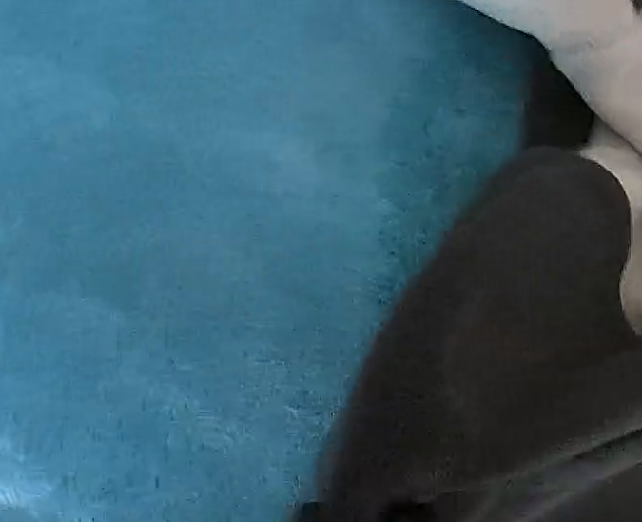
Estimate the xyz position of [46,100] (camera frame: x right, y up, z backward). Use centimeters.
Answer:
(-7.1, 4.3, -13.7)

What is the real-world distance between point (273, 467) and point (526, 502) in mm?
69

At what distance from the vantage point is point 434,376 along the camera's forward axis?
0.130m

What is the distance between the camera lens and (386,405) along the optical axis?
0.128 m

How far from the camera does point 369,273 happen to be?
6.40 inches

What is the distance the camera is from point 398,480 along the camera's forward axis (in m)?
0.118

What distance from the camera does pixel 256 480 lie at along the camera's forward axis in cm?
15.2

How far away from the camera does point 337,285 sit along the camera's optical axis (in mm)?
160

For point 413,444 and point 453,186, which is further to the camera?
point 453,186

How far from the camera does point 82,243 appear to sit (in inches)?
5.55

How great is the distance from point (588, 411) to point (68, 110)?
0.497 feet

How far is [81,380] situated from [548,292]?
12.5 centimetres

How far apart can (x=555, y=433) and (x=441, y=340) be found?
0.119 feet

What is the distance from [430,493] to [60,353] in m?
0.098

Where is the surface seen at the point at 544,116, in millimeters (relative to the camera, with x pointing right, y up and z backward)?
(72, 49, -179)

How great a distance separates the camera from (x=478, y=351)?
0.446 ft

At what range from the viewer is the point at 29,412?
0.137 meters

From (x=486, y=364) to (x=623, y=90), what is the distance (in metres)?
0.103

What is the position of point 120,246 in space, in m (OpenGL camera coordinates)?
(-0.051, 0.005, -0.145)
